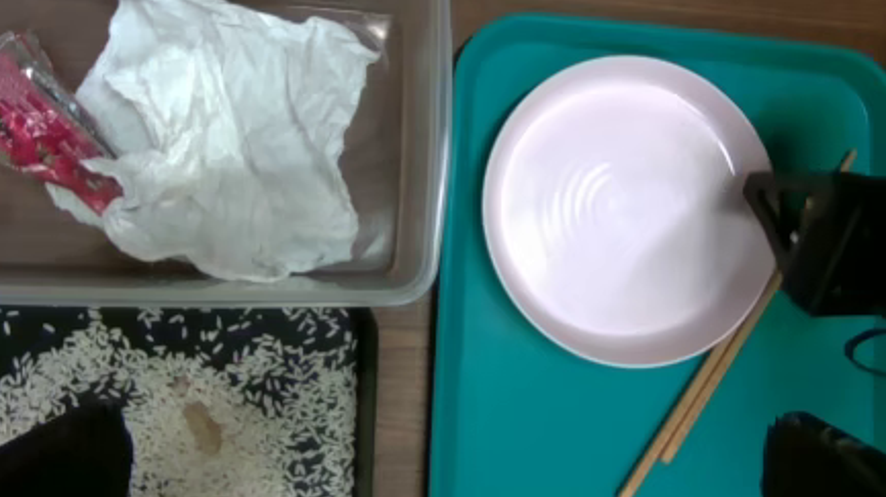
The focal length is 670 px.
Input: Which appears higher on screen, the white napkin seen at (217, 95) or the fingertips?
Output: The white napkin seen at (217, 95)
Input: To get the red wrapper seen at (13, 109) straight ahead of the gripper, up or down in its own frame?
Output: Down
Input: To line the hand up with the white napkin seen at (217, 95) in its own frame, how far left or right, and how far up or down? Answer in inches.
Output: Left by 5.2 in, down by 1.5 in
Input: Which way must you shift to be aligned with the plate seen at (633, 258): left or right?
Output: Right
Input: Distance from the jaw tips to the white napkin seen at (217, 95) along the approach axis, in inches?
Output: About 11.4 in
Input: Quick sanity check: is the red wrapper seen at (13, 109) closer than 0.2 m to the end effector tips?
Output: No
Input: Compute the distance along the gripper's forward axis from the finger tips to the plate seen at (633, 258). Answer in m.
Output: About 0.286 m
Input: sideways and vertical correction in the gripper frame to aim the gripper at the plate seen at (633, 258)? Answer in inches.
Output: Right by 4.4 in, down by 5.6 in
